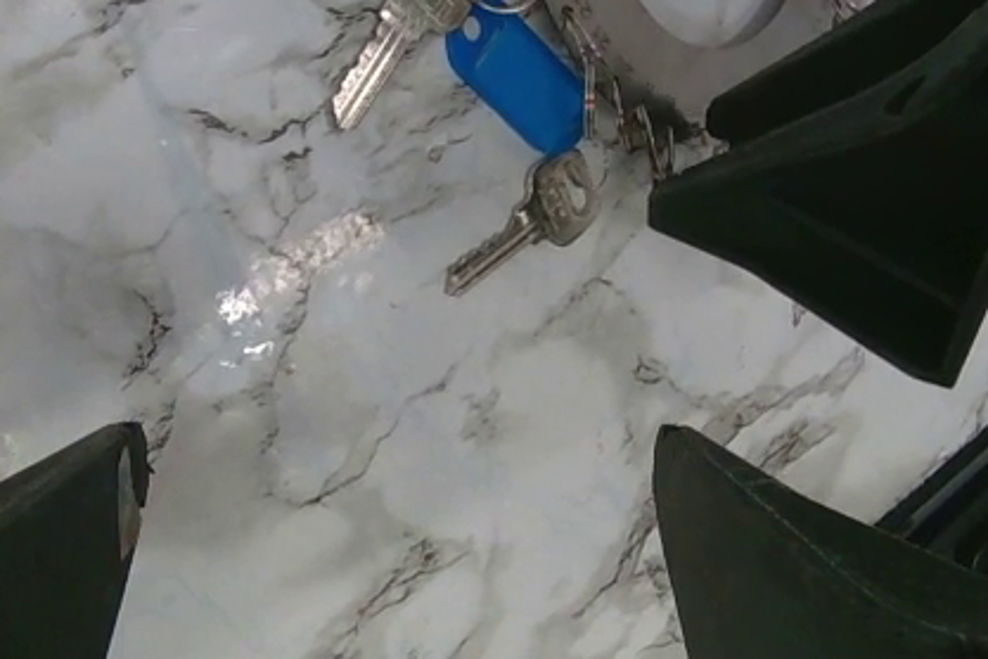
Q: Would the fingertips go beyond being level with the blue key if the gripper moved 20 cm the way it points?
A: Yes
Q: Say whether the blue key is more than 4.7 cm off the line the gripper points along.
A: No
